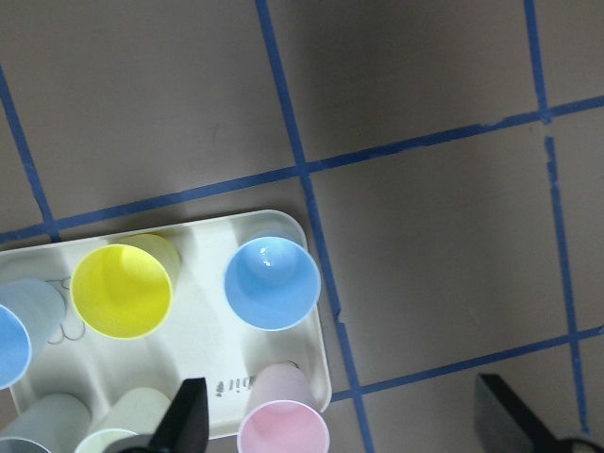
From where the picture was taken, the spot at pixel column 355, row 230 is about 43 cm away.
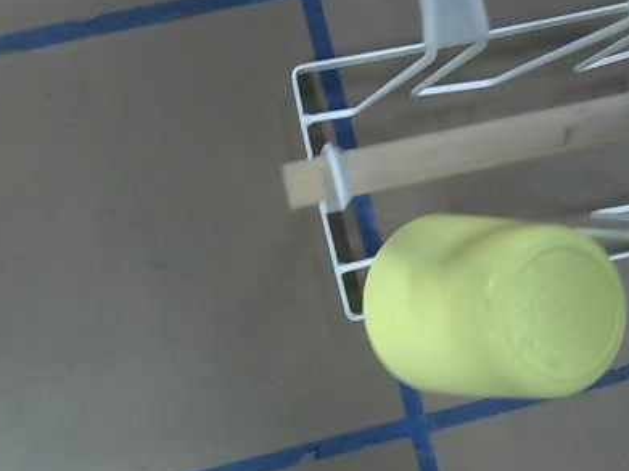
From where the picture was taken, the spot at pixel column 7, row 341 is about 39 cm away.
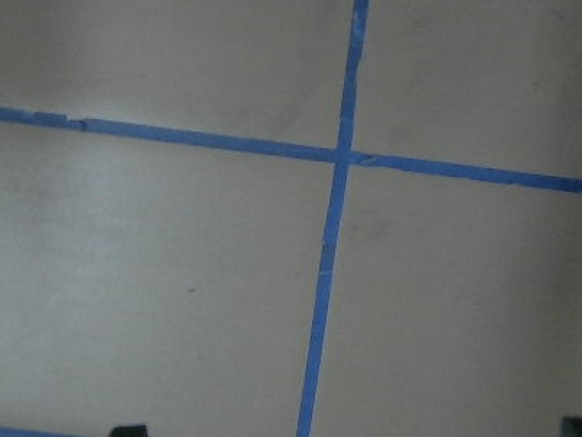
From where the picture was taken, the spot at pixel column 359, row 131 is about 47 cm away.
